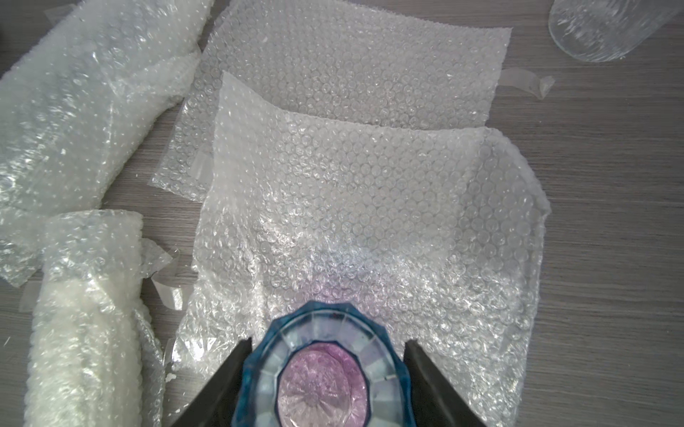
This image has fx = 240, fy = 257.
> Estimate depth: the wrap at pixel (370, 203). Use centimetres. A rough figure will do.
23 centimetres
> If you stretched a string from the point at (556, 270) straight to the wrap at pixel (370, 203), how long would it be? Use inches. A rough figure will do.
7 inches
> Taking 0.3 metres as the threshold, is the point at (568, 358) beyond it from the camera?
No
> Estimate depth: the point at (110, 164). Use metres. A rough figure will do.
0.23 metres
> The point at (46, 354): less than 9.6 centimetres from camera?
No
